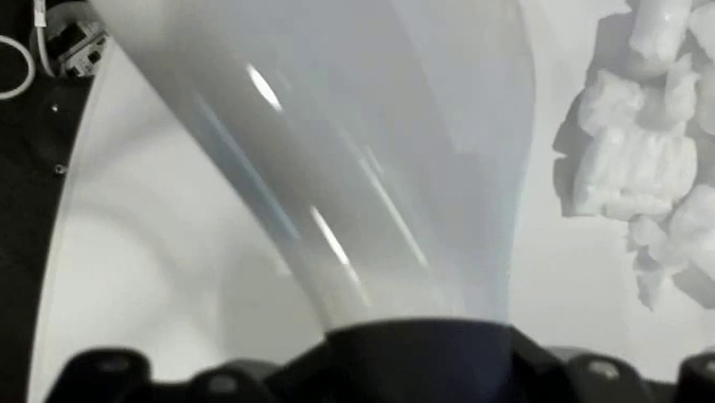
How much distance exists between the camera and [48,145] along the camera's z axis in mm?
968

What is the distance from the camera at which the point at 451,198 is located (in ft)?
0.436

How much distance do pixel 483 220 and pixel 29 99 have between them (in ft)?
3.144

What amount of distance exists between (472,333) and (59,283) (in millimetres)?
133

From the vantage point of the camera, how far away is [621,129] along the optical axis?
0.242 metres

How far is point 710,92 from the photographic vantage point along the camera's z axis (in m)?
0.246

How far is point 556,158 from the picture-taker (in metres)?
0.249

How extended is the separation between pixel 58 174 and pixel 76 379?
0.916 meters

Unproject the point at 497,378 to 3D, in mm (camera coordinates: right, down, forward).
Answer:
(23, 29, 130)

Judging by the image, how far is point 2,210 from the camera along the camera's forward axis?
94.2 centimetres

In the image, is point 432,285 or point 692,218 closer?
point 432,285

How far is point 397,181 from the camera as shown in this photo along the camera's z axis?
129mm

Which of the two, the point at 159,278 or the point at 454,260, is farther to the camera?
the point at 159,278

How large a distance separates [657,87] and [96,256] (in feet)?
0.571

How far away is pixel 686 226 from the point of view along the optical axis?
244 millimetres

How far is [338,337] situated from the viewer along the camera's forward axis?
0.132 m

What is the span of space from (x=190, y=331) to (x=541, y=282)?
0.108 meters

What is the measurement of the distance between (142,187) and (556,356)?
0.135m

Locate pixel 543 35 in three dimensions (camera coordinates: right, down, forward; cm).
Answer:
(5.7, -5.1, 25.4)

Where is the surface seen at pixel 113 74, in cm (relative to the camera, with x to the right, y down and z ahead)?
(-7.3, -3.8, 22.9)
